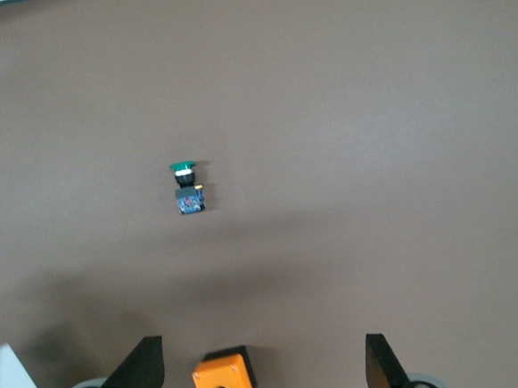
Could you tell me how far to the left or right the orange box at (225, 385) is from the fingers, in inches?

3 inches to the left.

what depth is the orange box at
[inches]

Roughly 20 inches.

From the gripper's perspective, how far above or below its aim is the orange box, in inches?

9 inches down.

